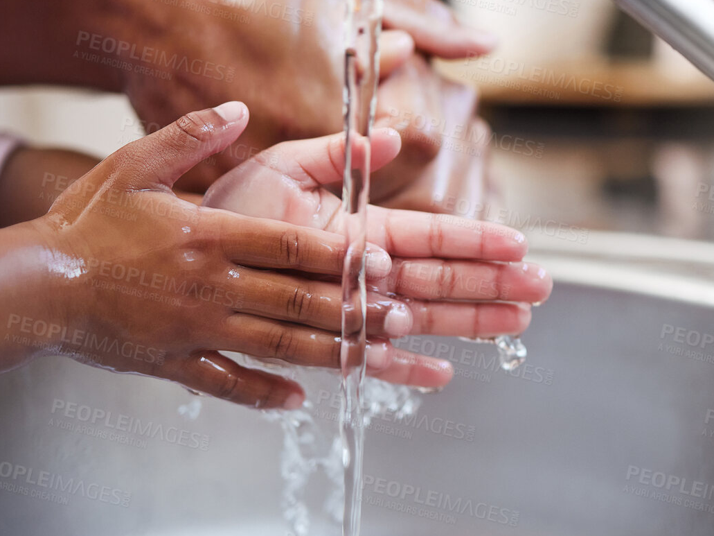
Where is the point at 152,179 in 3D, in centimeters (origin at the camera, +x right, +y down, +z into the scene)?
(-9, -4, 37)

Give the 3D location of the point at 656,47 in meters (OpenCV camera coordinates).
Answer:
(0.76, -0.56, 2.13)

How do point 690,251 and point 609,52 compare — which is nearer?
point 690,251

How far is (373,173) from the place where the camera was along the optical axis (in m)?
0.48

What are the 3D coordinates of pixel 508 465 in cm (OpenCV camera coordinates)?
(10, 13, 57)

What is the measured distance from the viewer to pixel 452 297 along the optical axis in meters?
0.45

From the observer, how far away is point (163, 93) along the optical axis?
20.0 inches

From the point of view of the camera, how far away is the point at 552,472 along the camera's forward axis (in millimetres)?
563

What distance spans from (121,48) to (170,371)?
21cm

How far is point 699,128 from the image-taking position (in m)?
2.21

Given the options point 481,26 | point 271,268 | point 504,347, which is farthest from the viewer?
point 481,26

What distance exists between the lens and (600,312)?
1.81ft

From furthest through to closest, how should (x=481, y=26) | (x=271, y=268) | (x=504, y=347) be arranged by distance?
1. (x=481, y=26)
2. (x=504, y=347)
3. (x=271, y=268)

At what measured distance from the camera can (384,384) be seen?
1.78 feet

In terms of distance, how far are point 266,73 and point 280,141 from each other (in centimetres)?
4

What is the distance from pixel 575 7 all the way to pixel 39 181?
1.74 m

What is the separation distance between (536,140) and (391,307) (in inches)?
71.0

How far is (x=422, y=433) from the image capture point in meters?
0.58

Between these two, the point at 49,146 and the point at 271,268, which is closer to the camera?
the point at 271,268

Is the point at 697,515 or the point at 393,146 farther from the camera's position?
the point at 697,515

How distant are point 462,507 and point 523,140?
1649 mm

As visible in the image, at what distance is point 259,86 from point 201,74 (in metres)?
0.03

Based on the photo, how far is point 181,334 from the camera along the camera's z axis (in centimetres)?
39
